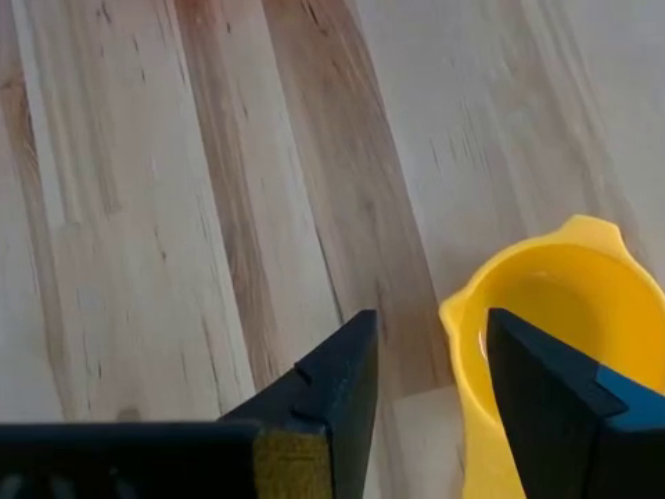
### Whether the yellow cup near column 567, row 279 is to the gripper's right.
yep

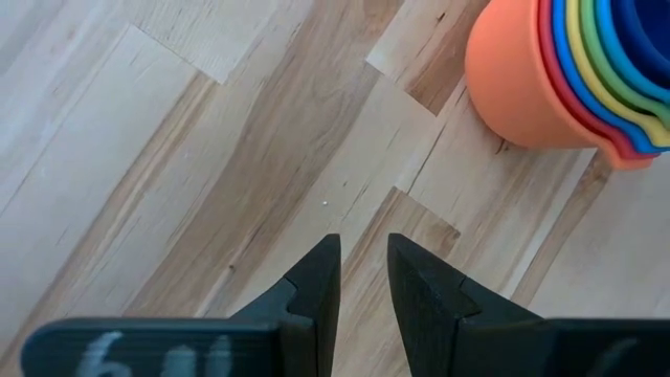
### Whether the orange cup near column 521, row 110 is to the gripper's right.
yep

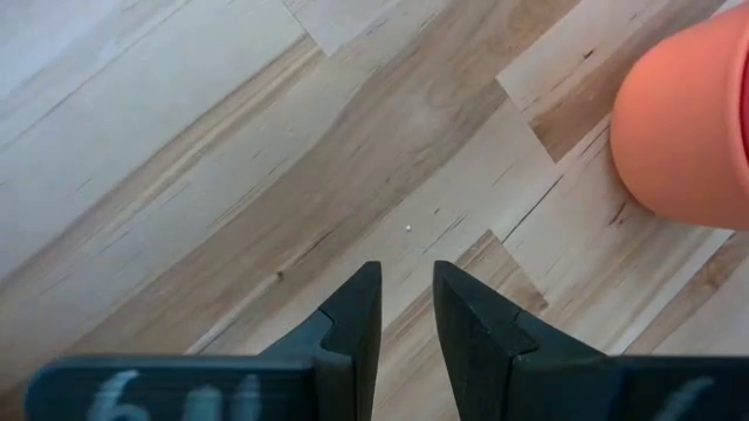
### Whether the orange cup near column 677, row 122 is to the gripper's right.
yep

